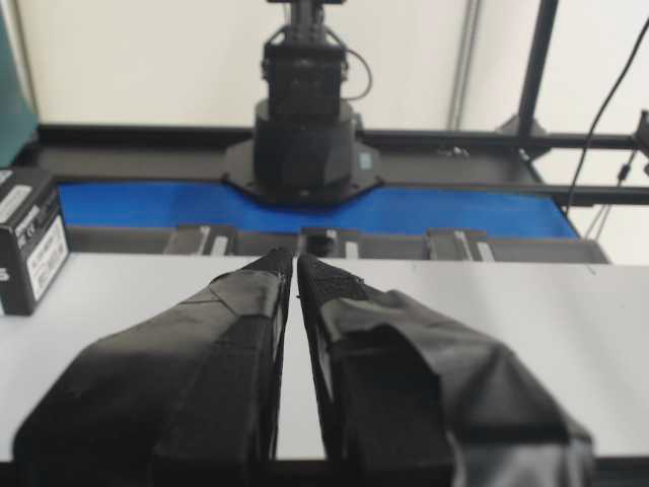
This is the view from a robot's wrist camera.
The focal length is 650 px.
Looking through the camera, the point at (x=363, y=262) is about 37cm away.
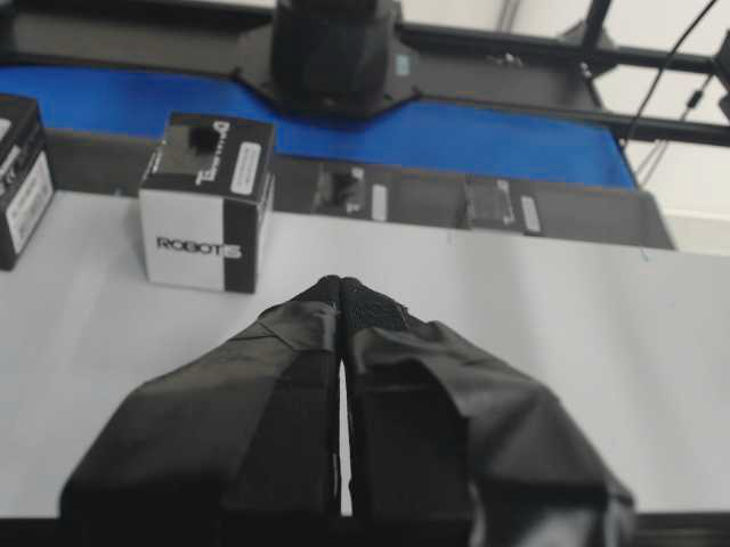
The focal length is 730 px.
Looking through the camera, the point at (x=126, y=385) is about 28cm away.
